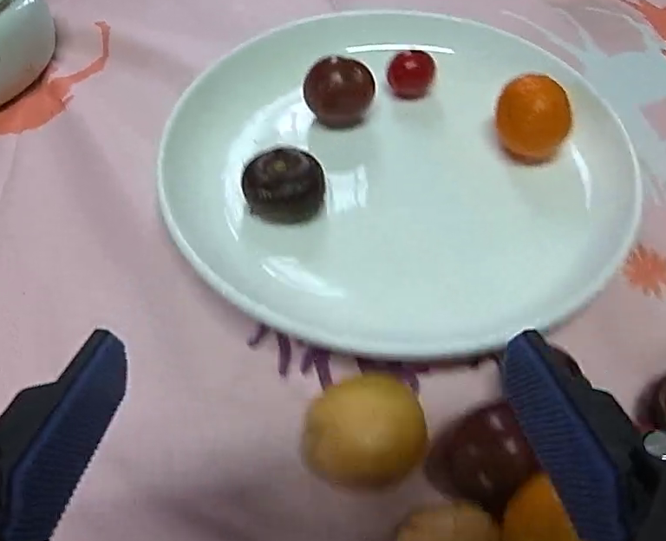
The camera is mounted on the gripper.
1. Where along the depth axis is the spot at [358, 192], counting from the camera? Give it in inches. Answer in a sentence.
It's roughly 11.0 in from the lens.
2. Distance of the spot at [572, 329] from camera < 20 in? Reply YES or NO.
YES.
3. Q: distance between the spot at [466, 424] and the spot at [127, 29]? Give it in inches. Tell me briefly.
Best guess: 14.9 in.
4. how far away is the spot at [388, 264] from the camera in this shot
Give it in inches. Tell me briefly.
Roughly 9.9 in from the viewpoint.
